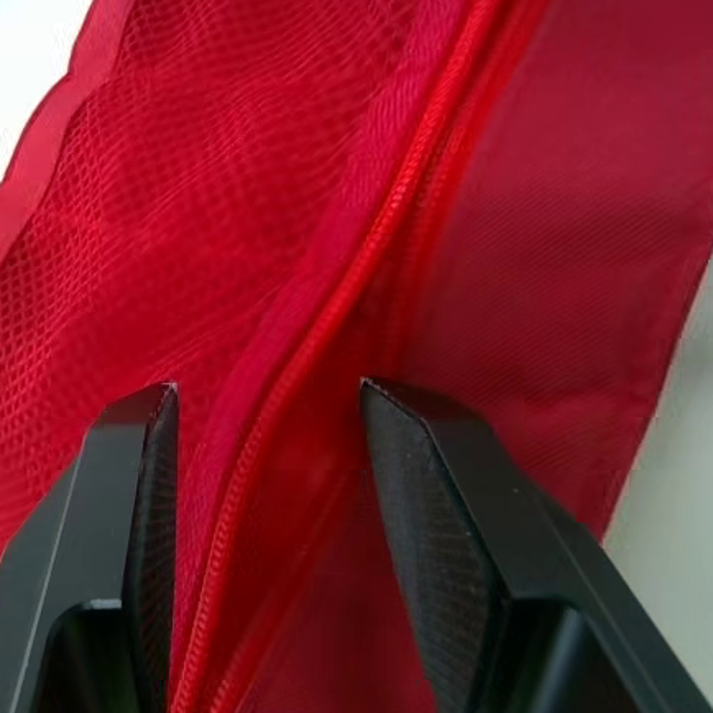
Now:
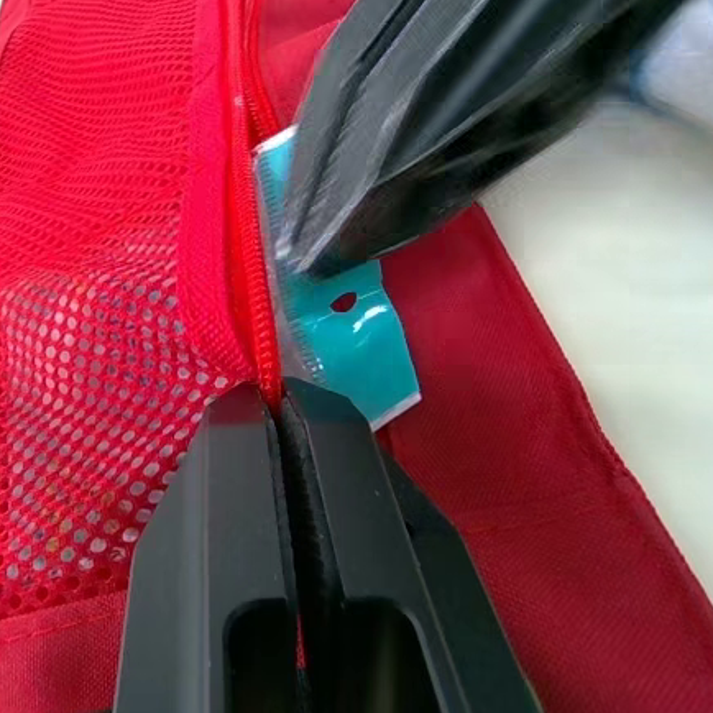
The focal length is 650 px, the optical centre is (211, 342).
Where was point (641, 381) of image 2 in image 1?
out of view
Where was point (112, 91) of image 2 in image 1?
out of view
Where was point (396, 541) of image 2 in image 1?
on the gripper
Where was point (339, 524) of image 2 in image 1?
on the gripper
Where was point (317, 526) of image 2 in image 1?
on the gripper
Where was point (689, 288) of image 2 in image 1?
out of view
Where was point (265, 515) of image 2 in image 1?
on the gripper
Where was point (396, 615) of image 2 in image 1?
on the gripper
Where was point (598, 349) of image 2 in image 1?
out of view
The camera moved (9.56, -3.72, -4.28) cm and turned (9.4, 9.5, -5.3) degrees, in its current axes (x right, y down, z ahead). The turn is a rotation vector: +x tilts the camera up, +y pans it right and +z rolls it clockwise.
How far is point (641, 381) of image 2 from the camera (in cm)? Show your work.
Same point in image 1: out of view, so can't triangulate
Estimated depth ≈ 9.8 cm
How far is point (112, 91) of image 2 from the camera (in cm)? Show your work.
Same point in image 1: out of view, so can't triangulate
Estimated depth ≈ 18.1 cm
